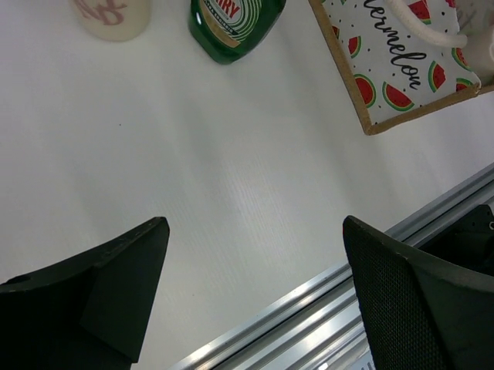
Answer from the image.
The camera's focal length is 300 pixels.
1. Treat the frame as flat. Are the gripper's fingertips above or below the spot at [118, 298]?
above
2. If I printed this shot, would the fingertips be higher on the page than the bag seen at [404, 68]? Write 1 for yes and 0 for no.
0
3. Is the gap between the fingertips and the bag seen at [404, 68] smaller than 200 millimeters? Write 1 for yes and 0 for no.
0
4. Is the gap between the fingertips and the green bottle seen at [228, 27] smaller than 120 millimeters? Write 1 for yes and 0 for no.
0
